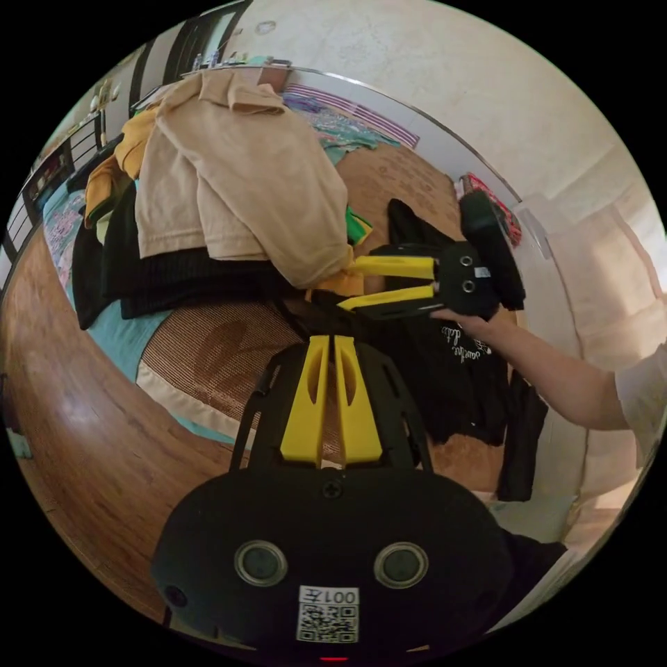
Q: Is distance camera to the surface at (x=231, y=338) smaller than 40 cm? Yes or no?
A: Yes.
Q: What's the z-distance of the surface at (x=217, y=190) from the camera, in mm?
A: 171 mm.
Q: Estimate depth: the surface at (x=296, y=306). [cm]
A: 37.2 cm.
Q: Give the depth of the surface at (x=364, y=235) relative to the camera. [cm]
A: 50.9 cm.
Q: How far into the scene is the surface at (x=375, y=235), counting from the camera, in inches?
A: 22.2 in.
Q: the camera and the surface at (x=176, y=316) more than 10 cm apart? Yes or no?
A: Yes.
